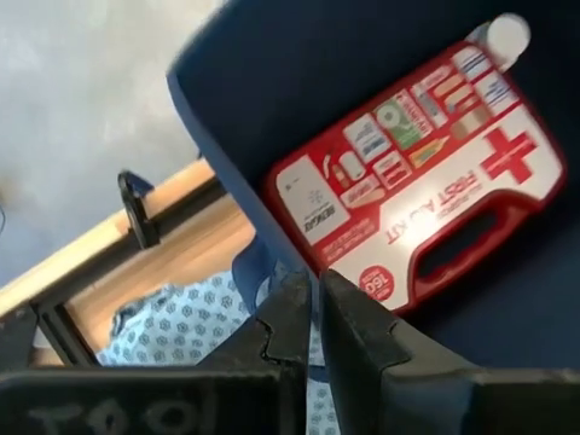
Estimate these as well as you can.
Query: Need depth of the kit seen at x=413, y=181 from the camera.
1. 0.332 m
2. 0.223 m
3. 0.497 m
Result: 1
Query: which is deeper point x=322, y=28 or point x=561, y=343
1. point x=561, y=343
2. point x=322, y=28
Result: 1
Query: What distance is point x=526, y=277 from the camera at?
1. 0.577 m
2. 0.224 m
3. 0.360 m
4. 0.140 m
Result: 3
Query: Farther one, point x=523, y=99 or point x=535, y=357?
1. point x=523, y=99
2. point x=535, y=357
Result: 1
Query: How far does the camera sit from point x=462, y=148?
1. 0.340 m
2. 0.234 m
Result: 1
